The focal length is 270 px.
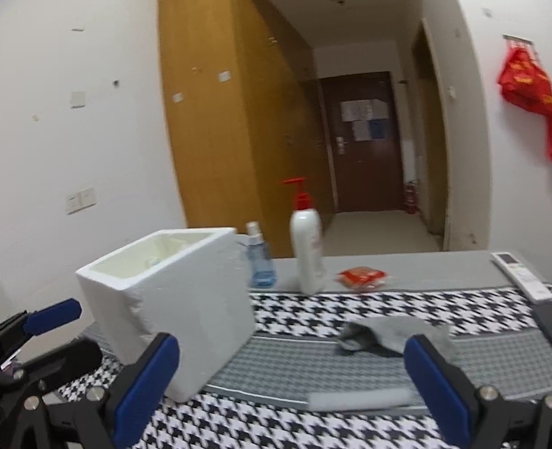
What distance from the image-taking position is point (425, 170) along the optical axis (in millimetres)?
2633

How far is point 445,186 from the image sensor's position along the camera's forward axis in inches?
92.23

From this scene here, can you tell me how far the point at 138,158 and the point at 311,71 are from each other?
2.76 meters

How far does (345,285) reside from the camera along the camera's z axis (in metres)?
0.47

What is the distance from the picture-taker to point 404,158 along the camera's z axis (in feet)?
11.34

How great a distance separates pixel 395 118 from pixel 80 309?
3982mm

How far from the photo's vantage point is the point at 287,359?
0.31m

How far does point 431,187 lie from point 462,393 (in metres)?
2.90

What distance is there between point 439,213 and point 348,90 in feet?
7.14

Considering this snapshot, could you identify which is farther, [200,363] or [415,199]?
[415,199]

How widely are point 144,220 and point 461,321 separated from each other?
5.136 ft

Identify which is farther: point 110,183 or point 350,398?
point 110,183

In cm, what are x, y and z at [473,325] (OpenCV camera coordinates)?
(27.4, 13.2, 27.9)

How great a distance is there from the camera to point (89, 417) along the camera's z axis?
1.86 inches

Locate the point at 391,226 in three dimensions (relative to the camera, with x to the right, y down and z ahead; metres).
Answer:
(1.375, 0.002, 3.036)

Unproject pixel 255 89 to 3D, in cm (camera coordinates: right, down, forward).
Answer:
(-14.0, -87.4, 158.7)

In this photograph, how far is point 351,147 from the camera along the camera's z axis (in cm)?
368.5

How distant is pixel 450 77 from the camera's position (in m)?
1.31

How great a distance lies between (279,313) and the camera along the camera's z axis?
423mm

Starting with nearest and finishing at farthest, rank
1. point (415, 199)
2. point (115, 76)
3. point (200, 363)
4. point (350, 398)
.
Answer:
point (350, 398) < point (200, 363) < point (115, 76) < point (415, 199)

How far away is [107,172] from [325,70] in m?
3.41

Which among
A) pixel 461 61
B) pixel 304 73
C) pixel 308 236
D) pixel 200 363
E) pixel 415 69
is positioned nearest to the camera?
pixel 200 363

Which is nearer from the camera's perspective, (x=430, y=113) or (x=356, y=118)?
(x=430, y=113)
